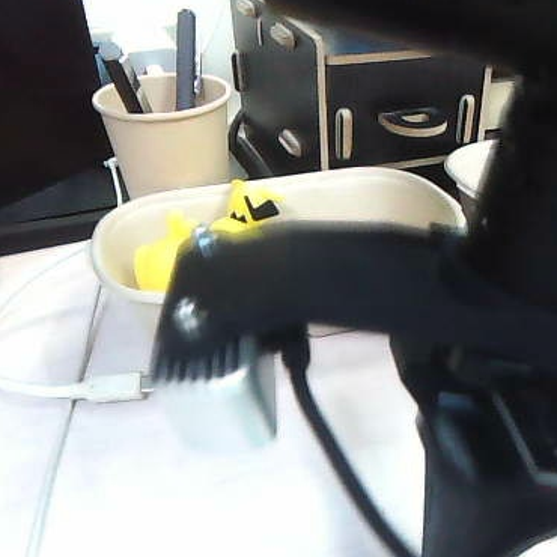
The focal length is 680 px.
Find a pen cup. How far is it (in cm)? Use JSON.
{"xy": [169, 149], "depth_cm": 36.3}
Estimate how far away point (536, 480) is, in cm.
15.6
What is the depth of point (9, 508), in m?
0.27
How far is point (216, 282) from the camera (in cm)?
15.9
